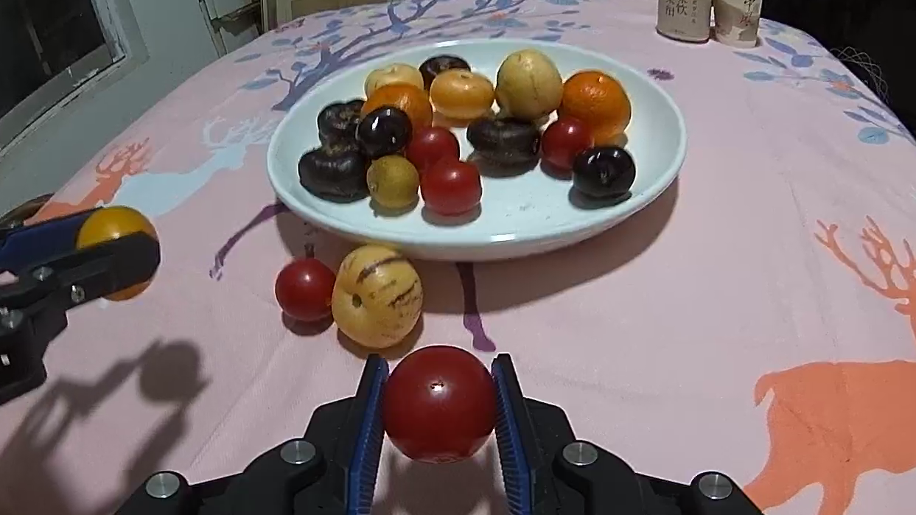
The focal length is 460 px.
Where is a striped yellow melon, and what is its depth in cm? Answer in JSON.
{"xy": [376, 295], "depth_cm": 16.9}
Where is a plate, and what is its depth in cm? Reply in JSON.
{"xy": [658, 133], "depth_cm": 24.4}
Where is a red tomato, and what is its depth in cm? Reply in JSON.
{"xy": [304, 288], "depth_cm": 19.2}
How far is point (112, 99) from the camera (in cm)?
106.3
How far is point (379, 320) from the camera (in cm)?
17.0
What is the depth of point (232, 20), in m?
1.384
